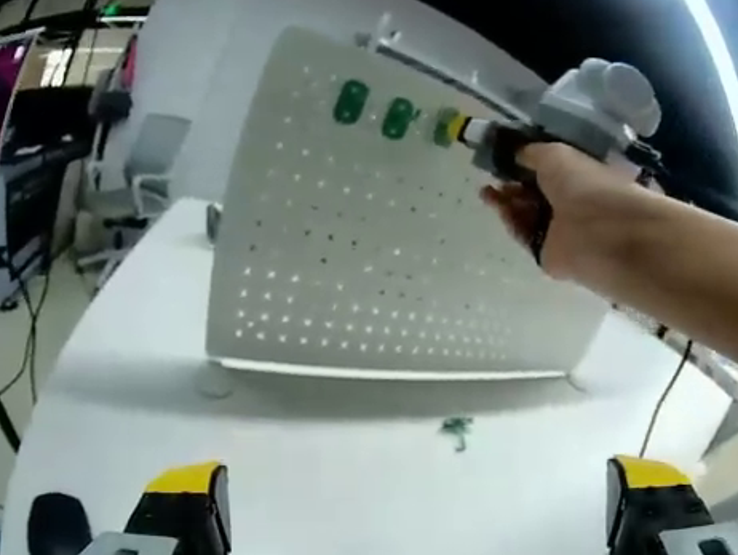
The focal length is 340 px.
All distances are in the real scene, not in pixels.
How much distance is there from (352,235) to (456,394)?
0.925ft

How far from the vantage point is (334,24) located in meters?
2.191

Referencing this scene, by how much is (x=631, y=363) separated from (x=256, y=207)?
1.171 m

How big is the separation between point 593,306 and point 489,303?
0.934ft

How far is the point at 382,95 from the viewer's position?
299 mm

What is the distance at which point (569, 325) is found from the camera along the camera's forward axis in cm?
55.4

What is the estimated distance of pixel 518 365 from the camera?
55.3 centimetres

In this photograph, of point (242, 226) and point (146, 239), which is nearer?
point (242, 226)

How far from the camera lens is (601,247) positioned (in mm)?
134

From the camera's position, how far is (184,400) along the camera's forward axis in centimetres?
30.5

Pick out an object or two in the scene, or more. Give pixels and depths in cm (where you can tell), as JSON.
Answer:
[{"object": "white perforated mounting plate", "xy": [377, 259], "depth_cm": 37.9}, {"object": "cable", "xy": [673, 379]}, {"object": "office chair", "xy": [138, 155]}]

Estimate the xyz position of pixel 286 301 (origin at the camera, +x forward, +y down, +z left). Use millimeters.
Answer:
(368, 25, 91)

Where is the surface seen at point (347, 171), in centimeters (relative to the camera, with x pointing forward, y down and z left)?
(32.6, -10.4, 2.3)

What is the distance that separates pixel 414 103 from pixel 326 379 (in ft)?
1.110

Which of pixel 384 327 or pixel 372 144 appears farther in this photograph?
pixel 384 327

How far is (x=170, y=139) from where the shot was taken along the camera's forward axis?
166.0cm

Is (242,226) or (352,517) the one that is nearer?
(352,517)

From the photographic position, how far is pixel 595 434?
0.444 m
